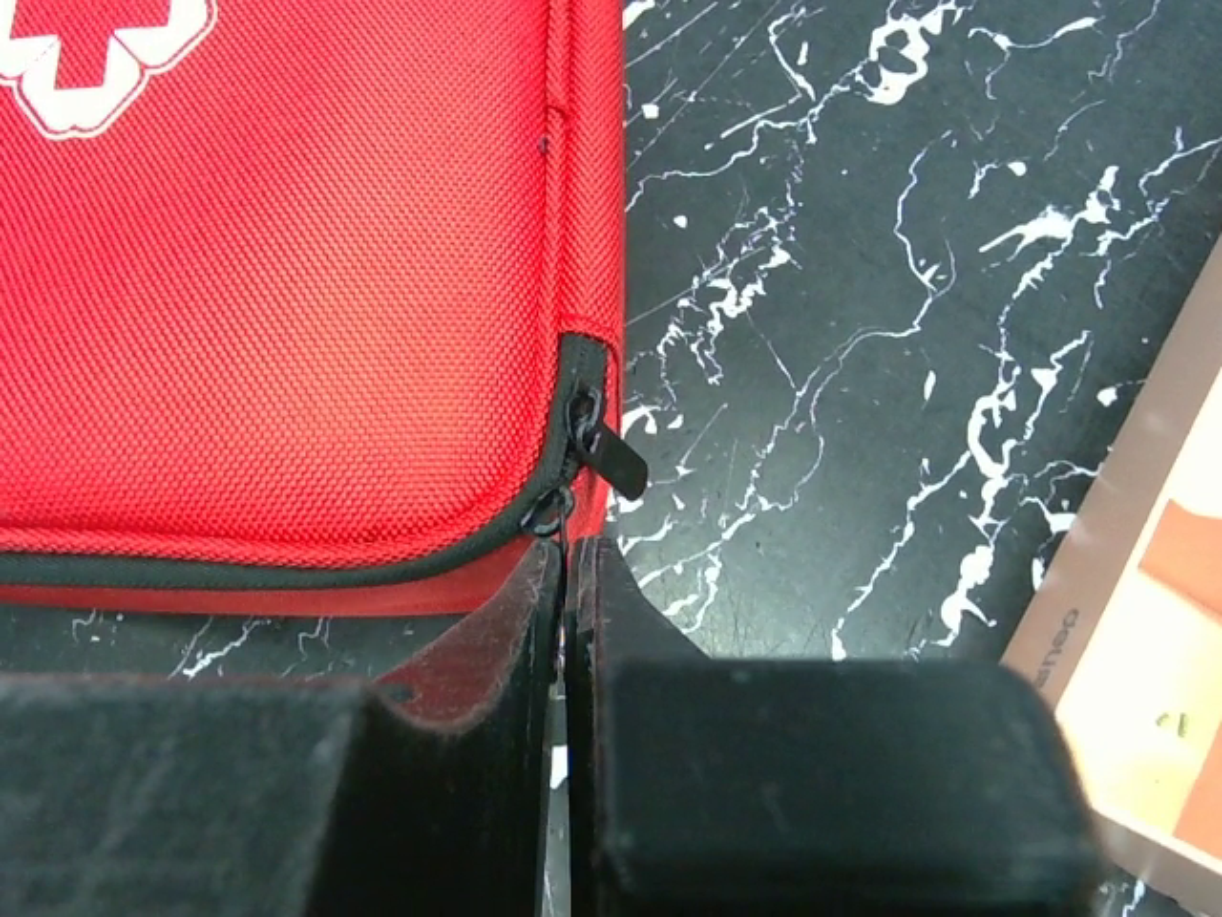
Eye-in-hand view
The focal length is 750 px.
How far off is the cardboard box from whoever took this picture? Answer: I'd say 0.223 m.
